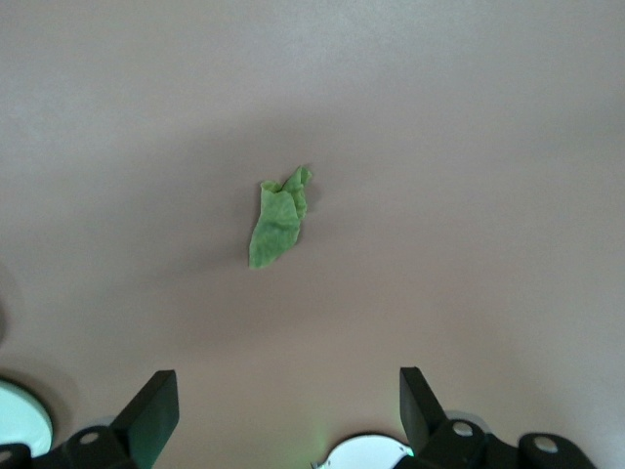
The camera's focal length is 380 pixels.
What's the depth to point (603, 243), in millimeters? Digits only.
492
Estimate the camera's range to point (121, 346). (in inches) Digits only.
21.5
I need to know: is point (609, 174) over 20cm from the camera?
Yes
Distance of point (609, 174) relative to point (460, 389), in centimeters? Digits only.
36.8
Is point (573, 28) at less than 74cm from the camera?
Yes
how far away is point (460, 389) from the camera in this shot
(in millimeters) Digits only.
591
